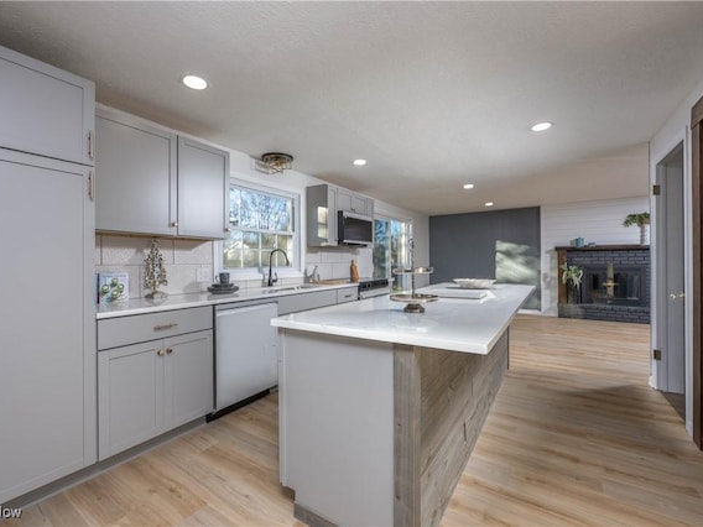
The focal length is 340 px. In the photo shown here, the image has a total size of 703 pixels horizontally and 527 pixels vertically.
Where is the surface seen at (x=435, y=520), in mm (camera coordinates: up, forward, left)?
(-1083, 1432, -353)

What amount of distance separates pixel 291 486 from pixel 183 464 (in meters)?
0.80

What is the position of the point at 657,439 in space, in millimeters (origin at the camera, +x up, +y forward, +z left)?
(-1130, 2186, -1964)

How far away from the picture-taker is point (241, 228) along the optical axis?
3410mm

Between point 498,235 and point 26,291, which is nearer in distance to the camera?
point 26,291

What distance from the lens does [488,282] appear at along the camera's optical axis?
2.69 meters

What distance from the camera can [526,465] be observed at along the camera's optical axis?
1.91m

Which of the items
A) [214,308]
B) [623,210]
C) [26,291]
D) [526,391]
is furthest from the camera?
[623,210]

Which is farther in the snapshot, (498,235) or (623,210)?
(498,235)

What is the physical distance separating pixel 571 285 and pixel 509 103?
5.55 meters

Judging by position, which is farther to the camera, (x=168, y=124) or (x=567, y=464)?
(x=168, y=124)

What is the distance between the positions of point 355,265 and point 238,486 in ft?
12.4

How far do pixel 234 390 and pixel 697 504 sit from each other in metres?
2.71

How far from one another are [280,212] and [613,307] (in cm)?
621

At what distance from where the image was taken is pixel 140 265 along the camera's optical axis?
2.55 metres

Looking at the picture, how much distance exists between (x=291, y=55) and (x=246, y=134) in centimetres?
123

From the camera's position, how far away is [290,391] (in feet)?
5.16

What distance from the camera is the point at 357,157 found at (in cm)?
353

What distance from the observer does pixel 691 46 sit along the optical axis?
5.72 ft

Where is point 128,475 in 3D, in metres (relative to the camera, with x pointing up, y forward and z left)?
(-1.16, 1.85, 1.22)

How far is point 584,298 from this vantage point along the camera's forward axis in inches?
258

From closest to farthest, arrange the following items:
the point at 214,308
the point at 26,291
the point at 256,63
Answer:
the point at 26,291 < the point at 256,63 < the point at 214,308

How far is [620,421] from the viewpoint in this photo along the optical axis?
2432mm
